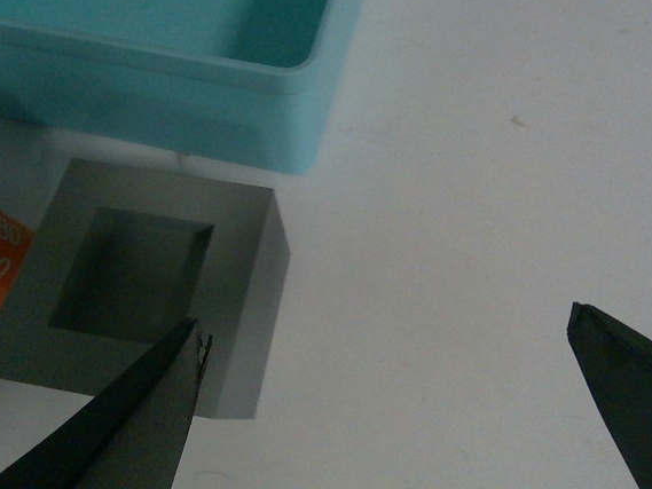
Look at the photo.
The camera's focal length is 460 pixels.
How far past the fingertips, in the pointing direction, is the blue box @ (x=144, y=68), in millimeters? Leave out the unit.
134
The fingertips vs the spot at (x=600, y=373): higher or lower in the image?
higher
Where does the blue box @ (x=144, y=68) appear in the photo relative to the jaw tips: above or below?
above
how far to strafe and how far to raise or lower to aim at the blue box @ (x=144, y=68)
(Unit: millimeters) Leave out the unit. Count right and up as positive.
(-92, +27)
